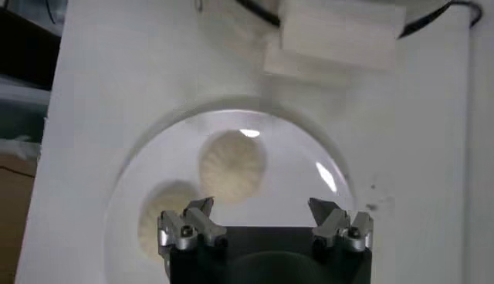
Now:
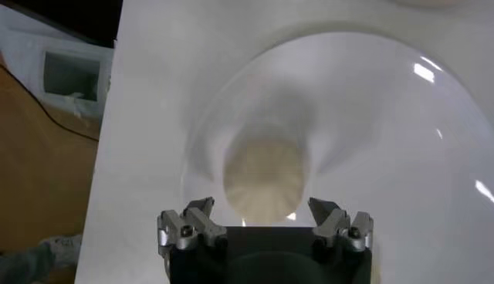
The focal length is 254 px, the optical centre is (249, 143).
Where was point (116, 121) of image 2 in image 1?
[42, 185]
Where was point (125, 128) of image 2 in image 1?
[51, 191]
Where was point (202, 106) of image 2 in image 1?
[120, 167]
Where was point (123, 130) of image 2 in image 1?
[49, 192]
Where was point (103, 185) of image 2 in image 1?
[30, 244]
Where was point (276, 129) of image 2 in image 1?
[183, 183]
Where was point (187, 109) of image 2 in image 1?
[107, 170]
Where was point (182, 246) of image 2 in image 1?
on the gripper
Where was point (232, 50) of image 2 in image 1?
[145, 119]
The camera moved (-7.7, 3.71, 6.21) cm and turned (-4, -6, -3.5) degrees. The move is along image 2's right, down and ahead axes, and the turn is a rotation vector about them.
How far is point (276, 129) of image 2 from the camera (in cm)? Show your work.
Match in image 1: (183, 183)
Lens distortion: small
Without the rotation = (183, 183) rotated by (4, 6, 3.5) degrees = (209, 161)
Parallax in x = 209 - 276 = -67 px
Pixels from centre = 209 - 249 = -40 px
Depth = (focal length · move right - pixels from centre · move ahead) / parallax = (254 · (-7.7) - (-40) · 6.21) / (-67) = (-1955.8 - (-248.4)) / (-67) = -1707.4 / (-67) = 25.5 cm
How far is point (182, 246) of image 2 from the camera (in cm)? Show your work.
Match in image 1: it moves with the camera, so can't triangulate
Depth ≈ 14.0 cm
